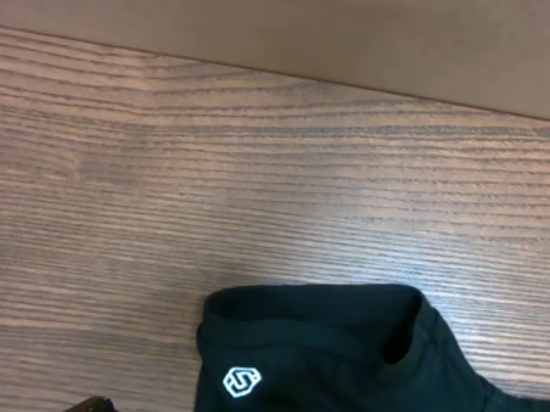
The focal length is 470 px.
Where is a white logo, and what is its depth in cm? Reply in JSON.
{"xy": [241, 379], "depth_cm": 24.7}
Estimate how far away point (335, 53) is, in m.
0.249
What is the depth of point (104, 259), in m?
0.255
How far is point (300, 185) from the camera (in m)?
0.272
